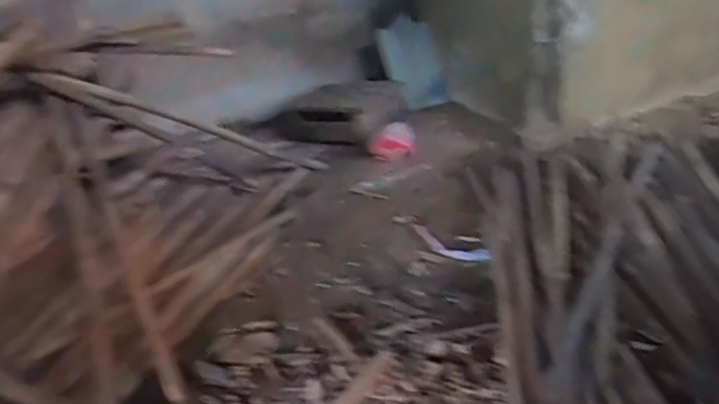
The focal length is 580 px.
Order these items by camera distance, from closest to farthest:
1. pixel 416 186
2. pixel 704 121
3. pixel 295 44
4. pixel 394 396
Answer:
pixel 394 396 → pixel 416 186 → pixel 704 121 → pixel 295 44

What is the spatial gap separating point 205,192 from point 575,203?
881mm

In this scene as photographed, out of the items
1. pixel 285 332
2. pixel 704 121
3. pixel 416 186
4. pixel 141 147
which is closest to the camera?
pixel 285 332

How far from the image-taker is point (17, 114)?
1168 millimetres

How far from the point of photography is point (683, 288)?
3.053 ft

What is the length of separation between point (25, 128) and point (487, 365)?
97.3cm

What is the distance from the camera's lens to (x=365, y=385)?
863 millimetres

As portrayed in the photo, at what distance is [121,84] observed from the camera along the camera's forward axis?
1305 millimetres

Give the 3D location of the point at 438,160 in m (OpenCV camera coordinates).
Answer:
(0.230, -0.120, 1.697)

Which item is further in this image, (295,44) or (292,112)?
(295,44)

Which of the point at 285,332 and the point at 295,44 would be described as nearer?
the point at 285,332

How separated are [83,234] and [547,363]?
76.1cm

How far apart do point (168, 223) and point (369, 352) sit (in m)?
0.640

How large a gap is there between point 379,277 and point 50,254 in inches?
22.51

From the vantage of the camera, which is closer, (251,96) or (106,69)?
(106,69)

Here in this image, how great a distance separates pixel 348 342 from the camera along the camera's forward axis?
0.964 m

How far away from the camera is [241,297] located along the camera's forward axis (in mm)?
1139

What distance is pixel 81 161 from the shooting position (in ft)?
3.488

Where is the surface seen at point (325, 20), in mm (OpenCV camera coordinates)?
(-122, -651, 2096)

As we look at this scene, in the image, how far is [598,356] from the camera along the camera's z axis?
2.847 feet

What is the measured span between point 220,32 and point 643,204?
4.942ft

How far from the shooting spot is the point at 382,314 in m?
1.048

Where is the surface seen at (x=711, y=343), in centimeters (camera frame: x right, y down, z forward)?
(52.1, 20.9, 86.6)
